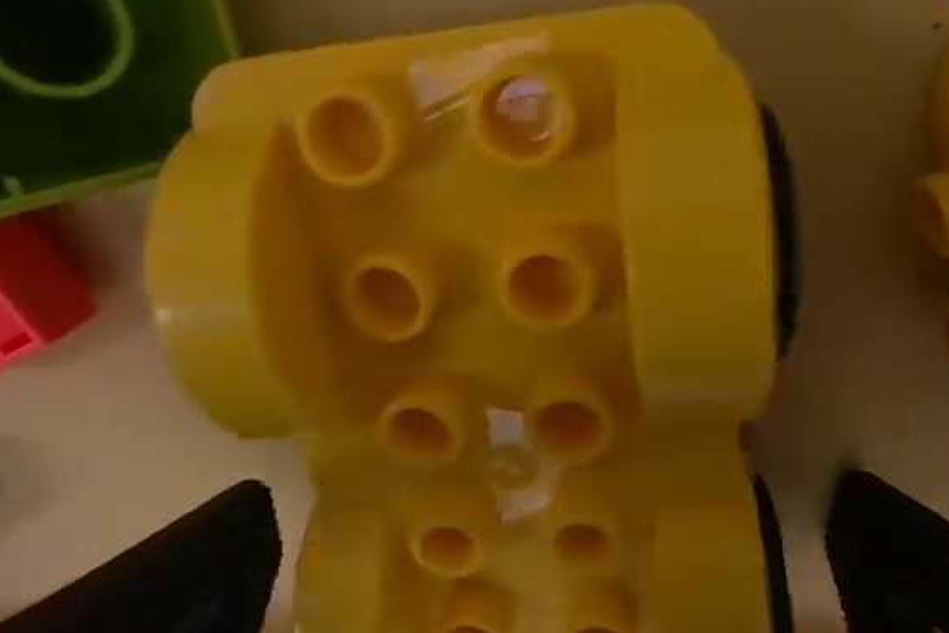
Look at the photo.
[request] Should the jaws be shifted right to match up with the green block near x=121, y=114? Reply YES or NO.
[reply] NO
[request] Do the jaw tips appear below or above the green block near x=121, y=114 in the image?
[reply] below
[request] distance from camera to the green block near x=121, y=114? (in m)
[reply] approx. 0.073 metres
